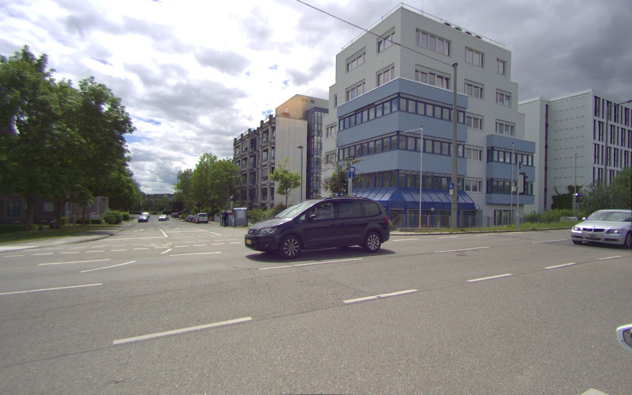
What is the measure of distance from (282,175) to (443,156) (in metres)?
17.5

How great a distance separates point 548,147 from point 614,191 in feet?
99.7

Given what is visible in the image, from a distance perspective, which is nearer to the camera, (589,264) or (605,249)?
(589,264)

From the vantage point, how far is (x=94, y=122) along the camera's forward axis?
22052 millimetres

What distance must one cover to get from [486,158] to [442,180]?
329 inches

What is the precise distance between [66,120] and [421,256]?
23708mm

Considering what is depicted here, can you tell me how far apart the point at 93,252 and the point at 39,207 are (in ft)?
134

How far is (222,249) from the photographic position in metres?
10.5

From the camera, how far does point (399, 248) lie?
35.9ft

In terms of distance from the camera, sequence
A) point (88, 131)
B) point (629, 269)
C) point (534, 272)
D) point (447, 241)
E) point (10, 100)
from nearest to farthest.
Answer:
point (534, 272), point (629, 269), point (447, 241), point (10, 100), point (88, 131)

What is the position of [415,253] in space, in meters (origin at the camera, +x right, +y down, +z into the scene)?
(2.87, 1.53, 9.59)

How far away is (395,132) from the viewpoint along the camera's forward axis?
32062 mm

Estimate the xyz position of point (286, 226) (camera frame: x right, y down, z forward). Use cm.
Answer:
(-90, 74, 923)

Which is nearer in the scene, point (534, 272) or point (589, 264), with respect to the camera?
point (534, 272)

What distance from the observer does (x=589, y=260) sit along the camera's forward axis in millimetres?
8530

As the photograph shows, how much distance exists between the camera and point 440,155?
34.9 metres

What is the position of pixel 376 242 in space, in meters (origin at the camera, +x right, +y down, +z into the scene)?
(1.91, 1.32, 10.59)

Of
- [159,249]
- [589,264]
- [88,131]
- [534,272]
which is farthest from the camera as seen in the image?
[88,131]

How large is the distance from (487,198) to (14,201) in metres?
56.8

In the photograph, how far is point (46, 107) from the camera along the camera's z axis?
63.4 ft

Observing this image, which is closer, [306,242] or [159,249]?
[306,242]

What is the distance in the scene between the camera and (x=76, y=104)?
21431 mm

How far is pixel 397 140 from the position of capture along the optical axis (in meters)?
32.0
